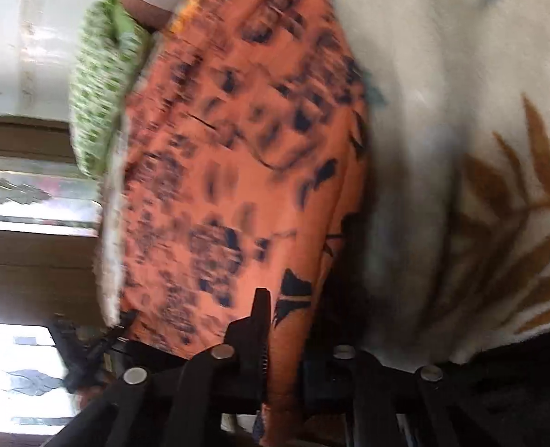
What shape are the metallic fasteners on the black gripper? They are round.
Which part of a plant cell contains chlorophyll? Chlorophyll is found in the chloroplasts.
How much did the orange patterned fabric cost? The photo can't show what the fabric cost, so I can't tell.
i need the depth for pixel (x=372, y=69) roughly 12.0 cm
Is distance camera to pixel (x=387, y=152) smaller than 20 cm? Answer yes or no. yes
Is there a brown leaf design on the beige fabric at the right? Yes, the beige fabric has a brown leaf design on it.
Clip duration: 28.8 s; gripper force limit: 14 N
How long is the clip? The clip is 28.8 s long.
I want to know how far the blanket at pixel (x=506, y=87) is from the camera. roughly 7.0 cm
